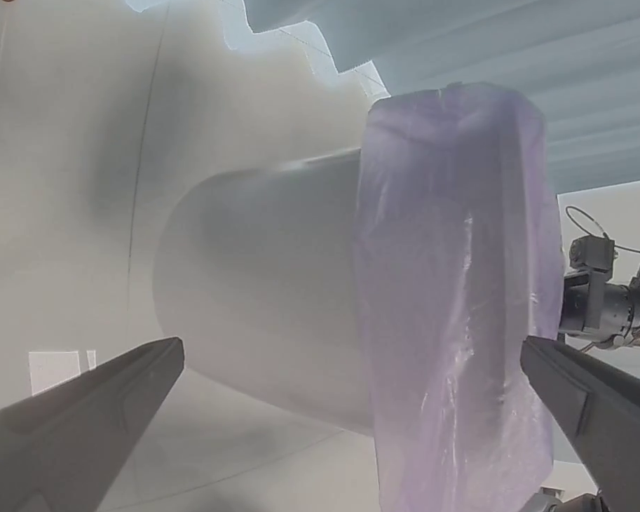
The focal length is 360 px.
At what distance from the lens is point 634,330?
29.2 cm

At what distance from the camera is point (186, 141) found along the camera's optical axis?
1.611 feet

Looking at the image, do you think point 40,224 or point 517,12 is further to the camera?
point 517,12

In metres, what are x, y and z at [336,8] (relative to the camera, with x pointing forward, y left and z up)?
(0.555, -0.026, 0.443)

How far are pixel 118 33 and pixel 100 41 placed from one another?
0.03 meters

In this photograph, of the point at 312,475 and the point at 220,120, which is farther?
the point at 312,475

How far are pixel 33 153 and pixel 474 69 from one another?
2.512 ft

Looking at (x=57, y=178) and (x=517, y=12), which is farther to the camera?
(x=517, y=12)

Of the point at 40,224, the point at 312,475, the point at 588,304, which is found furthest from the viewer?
the point at 312,475

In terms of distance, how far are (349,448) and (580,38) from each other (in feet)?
3.03

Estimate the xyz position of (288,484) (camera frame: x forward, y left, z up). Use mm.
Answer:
(626, 60, -414)

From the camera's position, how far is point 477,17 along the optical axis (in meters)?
0.46

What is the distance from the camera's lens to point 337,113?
27.94 inches

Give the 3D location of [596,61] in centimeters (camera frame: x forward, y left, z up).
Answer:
(54.4, -56.8, 36.8)

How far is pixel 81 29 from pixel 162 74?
13.0 cm

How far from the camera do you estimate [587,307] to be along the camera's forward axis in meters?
0.28

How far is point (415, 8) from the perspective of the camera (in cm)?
48.7

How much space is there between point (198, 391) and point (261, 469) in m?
0.19

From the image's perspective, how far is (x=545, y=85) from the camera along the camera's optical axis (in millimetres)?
674

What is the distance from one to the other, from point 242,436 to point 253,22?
659 millimetres

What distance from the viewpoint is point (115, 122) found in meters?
0.42

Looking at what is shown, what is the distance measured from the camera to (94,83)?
39.2 cm

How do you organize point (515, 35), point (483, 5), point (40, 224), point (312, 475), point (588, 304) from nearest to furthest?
1. point (588, 304)
2. point (40, 224)
3. point (483, 5)
4. point (515, 35)
5. point (312, 475)
